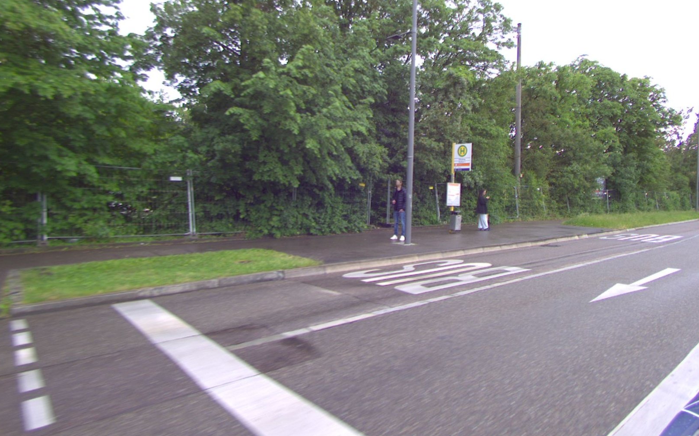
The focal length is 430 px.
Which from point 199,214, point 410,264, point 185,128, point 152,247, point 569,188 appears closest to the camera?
point 410,264

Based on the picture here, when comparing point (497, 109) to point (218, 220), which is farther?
point (497, 109)

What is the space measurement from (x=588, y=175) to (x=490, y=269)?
2791 centimetres

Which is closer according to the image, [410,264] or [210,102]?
[410,264]

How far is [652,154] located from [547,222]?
22.5 metres

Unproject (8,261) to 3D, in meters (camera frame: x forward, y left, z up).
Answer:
(8.67, 6.84, -0.83)

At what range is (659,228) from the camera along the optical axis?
2178 cm

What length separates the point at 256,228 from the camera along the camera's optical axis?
540 inches

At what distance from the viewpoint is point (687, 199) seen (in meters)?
48.2

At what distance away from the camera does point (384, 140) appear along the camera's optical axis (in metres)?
17.8

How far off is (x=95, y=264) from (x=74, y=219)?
10.0 ft

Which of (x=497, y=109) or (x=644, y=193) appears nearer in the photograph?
(x=497, y=109)

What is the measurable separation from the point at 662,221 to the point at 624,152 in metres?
15.6

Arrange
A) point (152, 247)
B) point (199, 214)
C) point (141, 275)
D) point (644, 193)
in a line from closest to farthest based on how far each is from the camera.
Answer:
1. point (141, 275)
2. point (152, 247)
3. point (199, 214)
4. point (644, 193)

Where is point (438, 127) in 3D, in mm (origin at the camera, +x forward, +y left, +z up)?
(18238, -3815, 3742)

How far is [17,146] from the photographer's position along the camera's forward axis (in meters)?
9.52

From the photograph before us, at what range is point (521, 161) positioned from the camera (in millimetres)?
27000

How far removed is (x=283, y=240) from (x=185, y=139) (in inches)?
183

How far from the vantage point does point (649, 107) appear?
35.8 m

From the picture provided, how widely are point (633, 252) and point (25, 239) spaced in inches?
638

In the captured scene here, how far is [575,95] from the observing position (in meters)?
32.5

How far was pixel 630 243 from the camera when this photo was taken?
15366 mm

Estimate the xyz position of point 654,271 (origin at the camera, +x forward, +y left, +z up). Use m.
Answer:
(9.01, -6.37, -1.07)
